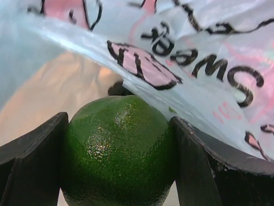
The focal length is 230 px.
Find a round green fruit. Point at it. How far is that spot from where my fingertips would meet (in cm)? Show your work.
Where the fingertips would meet: pixel (118, 118), depth ≈ 14.9 cm
Round green fruit: pixel (117, 148), depth ≈ 10.4 cm
Forward = object depth - fingertip depth = 10.4 - 14.9 = -4.5 cm
Right of the fingertips ≈ 0.0 cm
Down from the fingertips ≈ 0.8 cm
Straight-line distance = sqrt(forward^2 + right^2 + down^2) = sqrt((-4.5)^2 + 0.0^2 + 0.8^2) = 4.6 cm
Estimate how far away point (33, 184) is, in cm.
8.6
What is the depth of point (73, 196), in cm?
11.0
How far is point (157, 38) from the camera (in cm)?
20.3
